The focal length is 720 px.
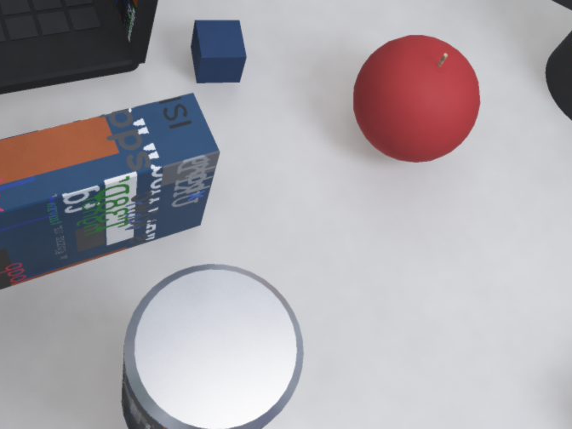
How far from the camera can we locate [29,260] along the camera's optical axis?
0.374 metres

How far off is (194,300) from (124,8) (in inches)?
8.93

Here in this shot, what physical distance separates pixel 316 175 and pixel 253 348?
0.190 m

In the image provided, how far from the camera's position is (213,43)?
1.494 ft

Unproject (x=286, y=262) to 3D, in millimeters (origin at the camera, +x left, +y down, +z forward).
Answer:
(0, 29, 436)

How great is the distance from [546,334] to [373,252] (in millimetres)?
124

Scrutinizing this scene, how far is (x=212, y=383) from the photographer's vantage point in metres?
0.288

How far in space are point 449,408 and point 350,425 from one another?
63mm

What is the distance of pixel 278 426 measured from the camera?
0.395 meters

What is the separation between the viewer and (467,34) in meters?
0.546

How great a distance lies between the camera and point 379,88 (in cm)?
43.2

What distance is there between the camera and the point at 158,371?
0.937ft

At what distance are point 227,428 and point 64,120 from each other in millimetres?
242

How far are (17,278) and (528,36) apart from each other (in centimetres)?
41.4

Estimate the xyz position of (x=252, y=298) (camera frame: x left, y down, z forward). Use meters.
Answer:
(0.014, 0.036, 0.306)

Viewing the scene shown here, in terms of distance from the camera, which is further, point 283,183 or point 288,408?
point 283,183

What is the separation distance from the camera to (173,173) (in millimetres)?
352

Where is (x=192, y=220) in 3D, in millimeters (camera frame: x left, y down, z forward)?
(54, 3, 420)

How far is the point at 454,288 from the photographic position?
1.487 ft
